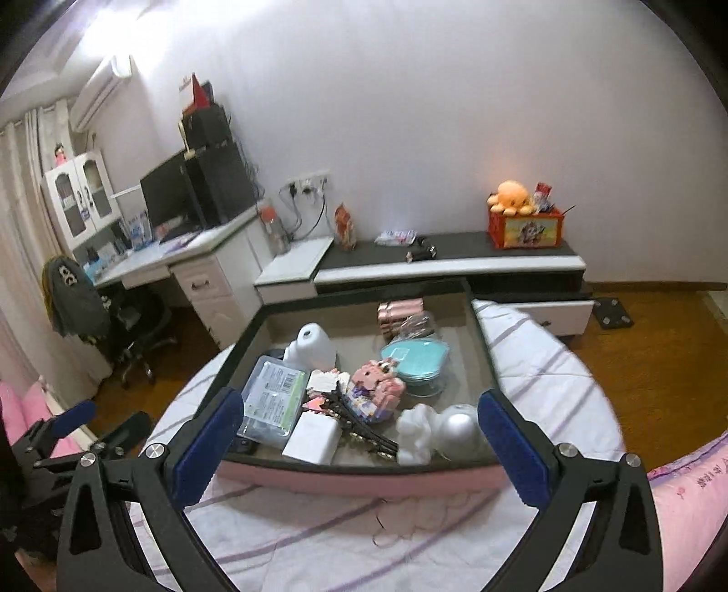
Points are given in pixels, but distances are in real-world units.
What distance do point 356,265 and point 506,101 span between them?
3.445 feet

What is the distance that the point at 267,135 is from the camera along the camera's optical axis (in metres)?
1.16

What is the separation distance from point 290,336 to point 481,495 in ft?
1.05

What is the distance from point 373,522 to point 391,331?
215 millimetres

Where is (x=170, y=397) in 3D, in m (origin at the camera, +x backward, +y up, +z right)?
(-1.352, -0.510, -1.129)

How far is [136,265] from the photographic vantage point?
119.2 centimetres

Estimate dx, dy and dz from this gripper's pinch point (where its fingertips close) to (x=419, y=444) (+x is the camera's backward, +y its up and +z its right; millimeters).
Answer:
(-55, -59, 43)

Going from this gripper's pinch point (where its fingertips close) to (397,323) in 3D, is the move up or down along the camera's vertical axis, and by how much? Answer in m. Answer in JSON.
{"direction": "up", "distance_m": 0.024}

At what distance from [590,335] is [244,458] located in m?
1.51

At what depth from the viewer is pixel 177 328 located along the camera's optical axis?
196.7 cm

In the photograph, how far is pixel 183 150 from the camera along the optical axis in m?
1.09

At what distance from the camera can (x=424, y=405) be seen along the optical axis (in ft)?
0.67

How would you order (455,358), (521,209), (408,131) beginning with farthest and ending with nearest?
1. (408,131)
2. (521,209)
3. (455,358)

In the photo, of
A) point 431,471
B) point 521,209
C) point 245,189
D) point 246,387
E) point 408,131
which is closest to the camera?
point 431,471

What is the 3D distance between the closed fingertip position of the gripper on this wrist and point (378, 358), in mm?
200

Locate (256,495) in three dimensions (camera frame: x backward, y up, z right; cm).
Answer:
(-21.7, -17.7, -9.9)

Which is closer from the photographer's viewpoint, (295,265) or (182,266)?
(182,266)

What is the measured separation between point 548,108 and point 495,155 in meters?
0.40

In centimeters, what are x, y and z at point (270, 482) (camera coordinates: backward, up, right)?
(-21.4, -15.6, -8.1)

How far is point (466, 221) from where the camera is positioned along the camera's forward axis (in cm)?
126.1

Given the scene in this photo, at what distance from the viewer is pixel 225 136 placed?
3.442ft

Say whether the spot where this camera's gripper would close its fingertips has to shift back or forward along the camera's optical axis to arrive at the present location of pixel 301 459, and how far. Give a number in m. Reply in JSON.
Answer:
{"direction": "forward", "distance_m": 0.084}

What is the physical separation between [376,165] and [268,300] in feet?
2.69

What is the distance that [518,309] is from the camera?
39.61 inches

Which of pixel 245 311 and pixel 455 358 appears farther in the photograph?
pixel 245 311

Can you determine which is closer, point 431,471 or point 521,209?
point 431,471

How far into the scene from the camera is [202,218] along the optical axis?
1.12 m
